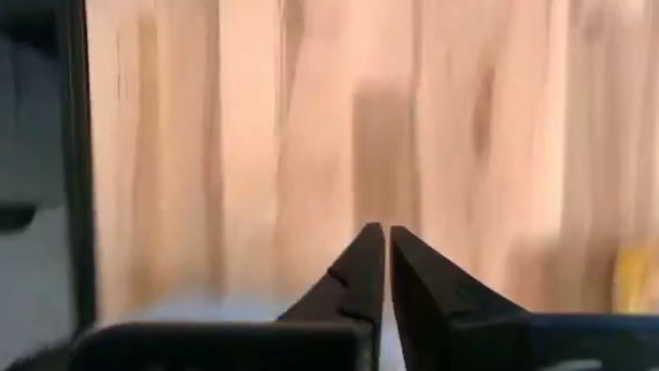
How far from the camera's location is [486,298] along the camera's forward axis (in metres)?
0.064

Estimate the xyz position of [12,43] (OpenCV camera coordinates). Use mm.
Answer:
(-224, -101, 273)

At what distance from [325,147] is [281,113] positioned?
0.037 m

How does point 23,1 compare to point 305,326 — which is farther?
point 23,1

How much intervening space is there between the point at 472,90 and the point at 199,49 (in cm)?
18.1

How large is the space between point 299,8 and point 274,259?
0.166 meters

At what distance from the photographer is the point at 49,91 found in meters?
0.275

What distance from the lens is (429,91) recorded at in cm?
23.3

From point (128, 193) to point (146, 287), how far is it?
68 millimetres

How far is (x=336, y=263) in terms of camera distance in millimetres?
81

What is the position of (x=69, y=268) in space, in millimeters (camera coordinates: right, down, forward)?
(-193, 61, 286)

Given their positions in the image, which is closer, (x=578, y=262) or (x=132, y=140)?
(x=578, y=262)

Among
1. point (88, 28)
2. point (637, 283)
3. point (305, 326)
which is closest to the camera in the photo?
point (305, 326)

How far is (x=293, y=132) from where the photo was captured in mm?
248

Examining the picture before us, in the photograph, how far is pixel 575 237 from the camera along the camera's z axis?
0.227 meters

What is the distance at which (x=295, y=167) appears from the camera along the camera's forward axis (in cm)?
25.0

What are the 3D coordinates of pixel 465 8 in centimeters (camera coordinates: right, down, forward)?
(8.5, -11.0, 22.5)

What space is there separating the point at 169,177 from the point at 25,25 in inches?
5.83

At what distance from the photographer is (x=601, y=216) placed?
0.224m

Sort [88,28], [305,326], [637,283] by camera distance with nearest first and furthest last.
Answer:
1. [305,326]
2. [637,283]
3. [88,28]

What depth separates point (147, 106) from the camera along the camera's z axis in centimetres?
26.1

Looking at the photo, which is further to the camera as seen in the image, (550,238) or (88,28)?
(88,28)

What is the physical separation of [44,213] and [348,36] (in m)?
0.261
